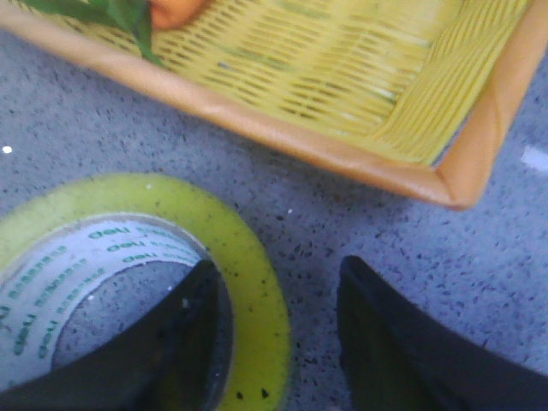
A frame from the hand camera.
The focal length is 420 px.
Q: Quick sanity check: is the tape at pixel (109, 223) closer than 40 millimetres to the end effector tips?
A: nope
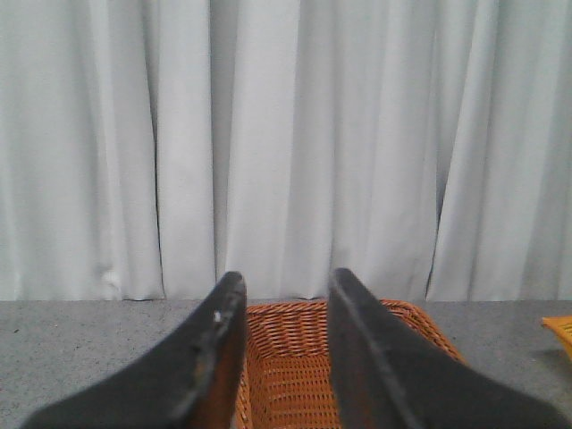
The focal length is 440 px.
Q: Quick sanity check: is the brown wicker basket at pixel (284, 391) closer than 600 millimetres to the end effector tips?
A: yep
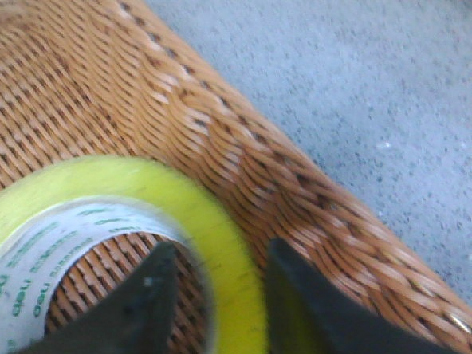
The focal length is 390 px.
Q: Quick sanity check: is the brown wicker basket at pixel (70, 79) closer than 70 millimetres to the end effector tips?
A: nope
